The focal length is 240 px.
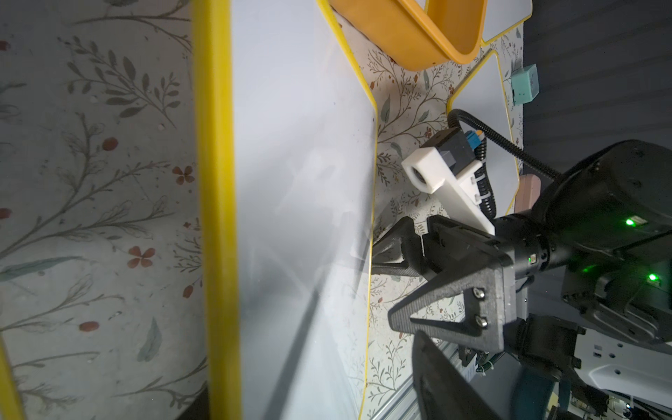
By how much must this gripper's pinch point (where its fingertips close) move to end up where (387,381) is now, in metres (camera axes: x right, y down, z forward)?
(0.068, 0.159, 0.211)

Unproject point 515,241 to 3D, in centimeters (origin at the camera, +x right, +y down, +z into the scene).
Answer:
(14.9, 2.5, 19.6)

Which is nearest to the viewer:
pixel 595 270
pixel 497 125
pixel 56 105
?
pixel 56 105

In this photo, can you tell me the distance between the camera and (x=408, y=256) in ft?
0.883

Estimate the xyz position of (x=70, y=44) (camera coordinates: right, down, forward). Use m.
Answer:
(-0.140, -0.082, 0.124)

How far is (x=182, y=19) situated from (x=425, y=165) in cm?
19.1

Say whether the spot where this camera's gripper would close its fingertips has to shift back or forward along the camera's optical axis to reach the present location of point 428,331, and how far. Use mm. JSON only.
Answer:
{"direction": "forward", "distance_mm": 74}

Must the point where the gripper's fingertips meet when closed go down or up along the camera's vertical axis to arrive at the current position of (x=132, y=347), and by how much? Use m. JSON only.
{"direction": "down", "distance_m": 0.030}

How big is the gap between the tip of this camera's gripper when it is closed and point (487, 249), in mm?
126

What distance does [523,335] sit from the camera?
1.341 feet

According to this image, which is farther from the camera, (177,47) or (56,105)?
(177,47)

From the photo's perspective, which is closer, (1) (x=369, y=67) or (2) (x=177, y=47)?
(2) (x=177, y=47)

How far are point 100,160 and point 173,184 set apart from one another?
36 millimetres

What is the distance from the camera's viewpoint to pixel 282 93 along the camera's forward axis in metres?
0.063

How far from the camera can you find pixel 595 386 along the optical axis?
1.067 ft

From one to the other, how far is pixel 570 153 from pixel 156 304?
797 millimetres

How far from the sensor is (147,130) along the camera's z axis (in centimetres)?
14.6

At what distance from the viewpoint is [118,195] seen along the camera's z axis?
0.140 meters

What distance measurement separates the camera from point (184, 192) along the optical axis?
0.159 meters

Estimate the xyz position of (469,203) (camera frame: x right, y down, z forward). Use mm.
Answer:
(106, -5, 187)

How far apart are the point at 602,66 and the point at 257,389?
0.780 m

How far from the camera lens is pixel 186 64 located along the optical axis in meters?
0.156

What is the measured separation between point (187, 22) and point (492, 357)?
0.693 meters

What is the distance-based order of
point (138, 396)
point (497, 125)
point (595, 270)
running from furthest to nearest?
1. point (497, 125)
2. point (595, 270)
3. point (138, 396)

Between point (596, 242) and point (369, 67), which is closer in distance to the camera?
point (596, 242)

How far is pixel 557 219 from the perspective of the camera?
18.3 centimetres

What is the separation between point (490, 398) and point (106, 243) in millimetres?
748
